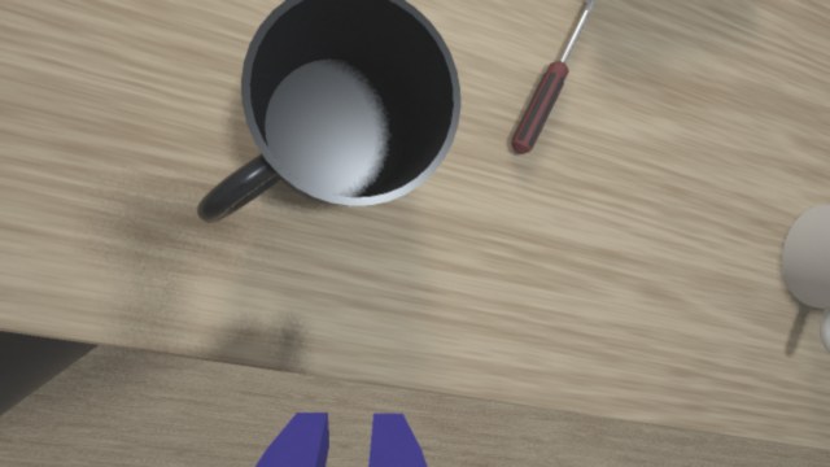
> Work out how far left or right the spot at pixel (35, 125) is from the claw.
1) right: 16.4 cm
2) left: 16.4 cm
2)
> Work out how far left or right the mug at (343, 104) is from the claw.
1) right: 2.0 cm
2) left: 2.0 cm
2)
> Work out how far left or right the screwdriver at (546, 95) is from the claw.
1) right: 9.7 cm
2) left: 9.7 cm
1)
